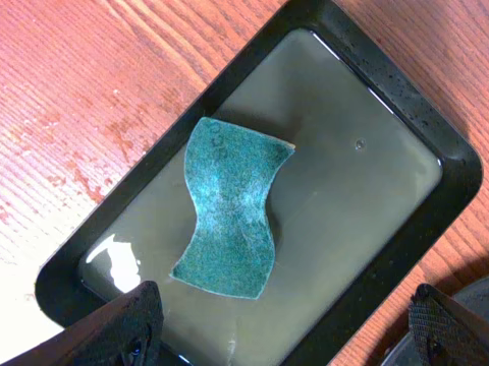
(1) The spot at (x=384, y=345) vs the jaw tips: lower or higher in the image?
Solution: The spot at (x=384, y=345) is lower in the image.
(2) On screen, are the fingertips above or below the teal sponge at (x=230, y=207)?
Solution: The fingertips appear below the teal sponge at (x=230, y=207) in the picture.
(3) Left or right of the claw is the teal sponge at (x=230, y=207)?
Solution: My answer: left.
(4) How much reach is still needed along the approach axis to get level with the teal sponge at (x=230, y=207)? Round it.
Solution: 5 in more.
